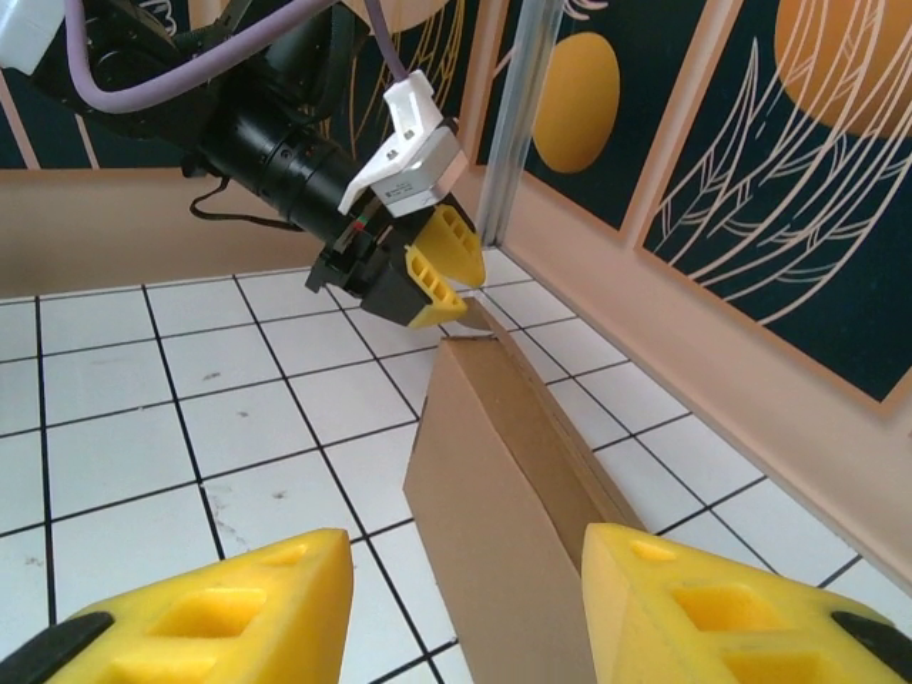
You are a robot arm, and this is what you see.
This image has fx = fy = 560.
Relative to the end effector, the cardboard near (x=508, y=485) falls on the right.
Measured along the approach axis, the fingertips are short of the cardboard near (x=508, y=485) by 175mm.
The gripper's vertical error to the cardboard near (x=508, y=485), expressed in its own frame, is 132mm down.
